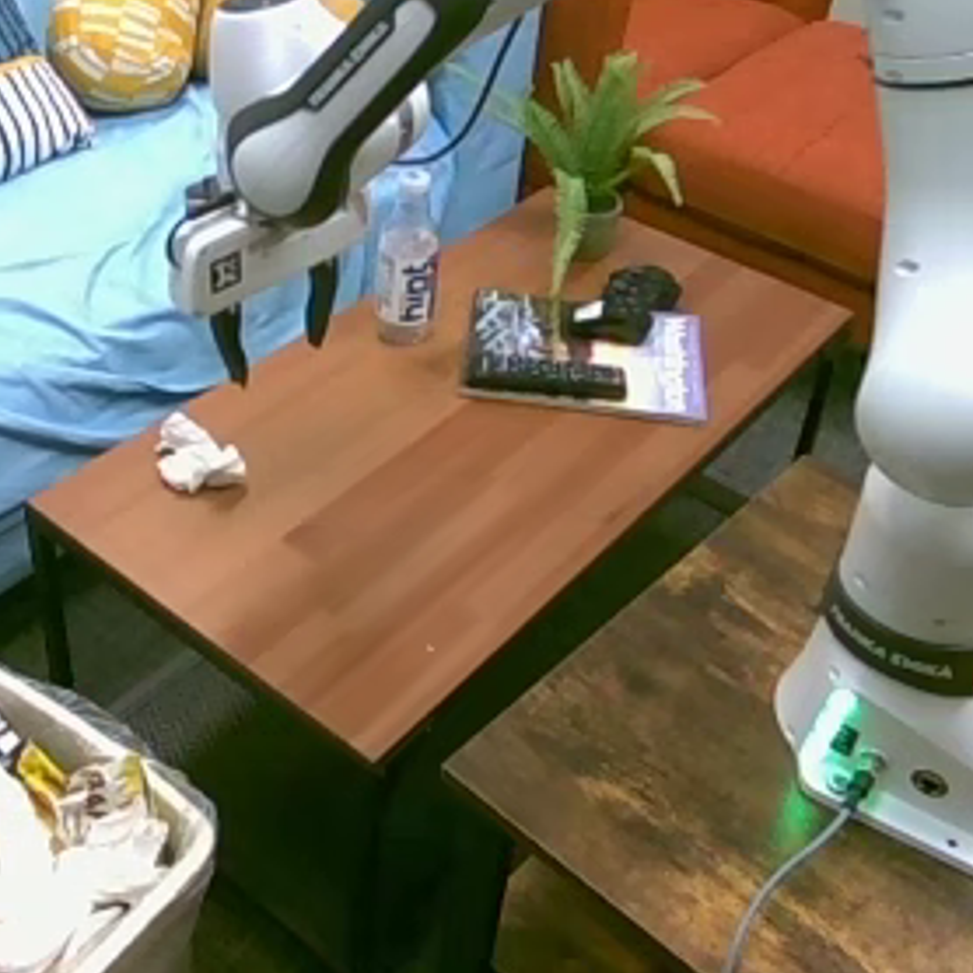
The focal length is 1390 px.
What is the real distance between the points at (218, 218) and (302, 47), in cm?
16.5
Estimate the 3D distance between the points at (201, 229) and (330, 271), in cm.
16.0
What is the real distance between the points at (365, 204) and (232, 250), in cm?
14.0
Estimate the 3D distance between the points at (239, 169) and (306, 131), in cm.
6.3
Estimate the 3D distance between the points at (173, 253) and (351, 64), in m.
0.272
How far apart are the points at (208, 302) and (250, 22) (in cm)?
23.6
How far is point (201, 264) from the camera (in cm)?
112.2
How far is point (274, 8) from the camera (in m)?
1.037
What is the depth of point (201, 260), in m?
1.120
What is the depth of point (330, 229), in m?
1.205
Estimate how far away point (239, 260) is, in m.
1.151
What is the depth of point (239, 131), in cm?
98.0
